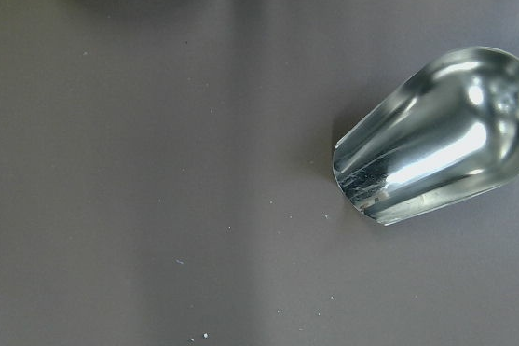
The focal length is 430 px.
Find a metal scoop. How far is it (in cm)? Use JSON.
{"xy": [441, 134], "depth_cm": 30.3}
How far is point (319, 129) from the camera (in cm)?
32.8
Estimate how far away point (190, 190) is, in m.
0.330
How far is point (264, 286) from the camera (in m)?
0.332
